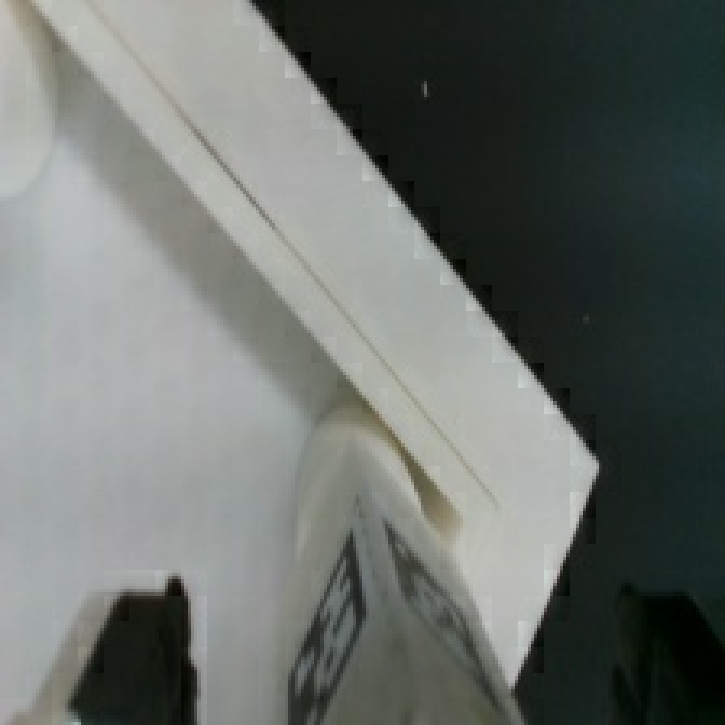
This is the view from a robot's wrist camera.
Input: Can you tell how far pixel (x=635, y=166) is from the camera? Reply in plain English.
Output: It's roughly 15.9 cm from the lens.
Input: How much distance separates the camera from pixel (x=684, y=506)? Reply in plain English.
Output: About 17.2 cm from the camera.
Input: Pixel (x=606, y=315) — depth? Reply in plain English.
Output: Approximately 16.2 cm.
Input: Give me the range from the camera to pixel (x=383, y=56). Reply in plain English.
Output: Maybe 14.6 cm.
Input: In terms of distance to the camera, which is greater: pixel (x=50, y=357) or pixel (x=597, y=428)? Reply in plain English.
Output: Probably pixel (x=597, y=428).
